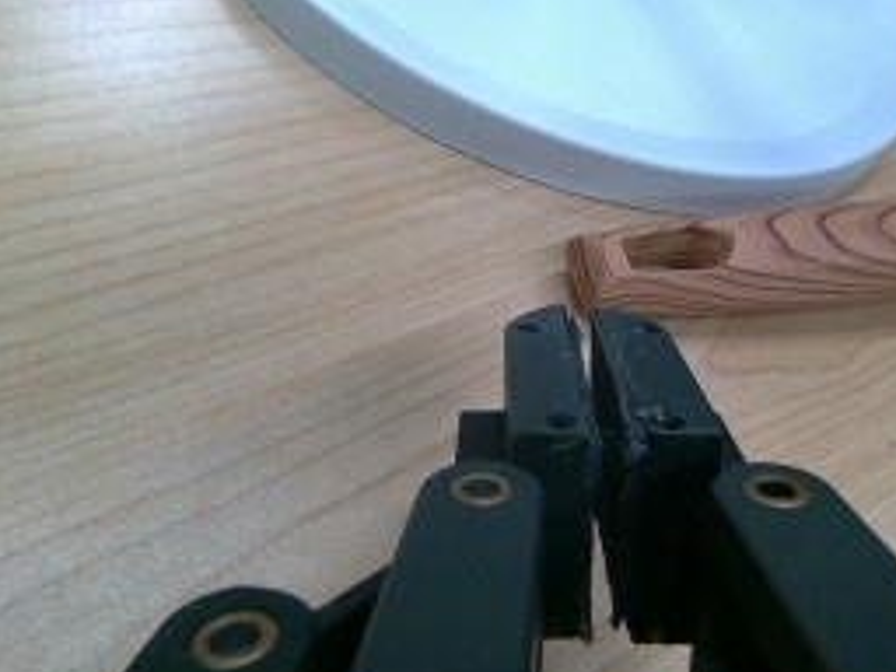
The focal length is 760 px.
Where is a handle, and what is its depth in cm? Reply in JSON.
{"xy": [817, 257], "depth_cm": 14.9}
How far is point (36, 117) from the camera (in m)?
0.128
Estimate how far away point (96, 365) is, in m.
0.109
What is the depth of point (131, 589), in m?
0.095
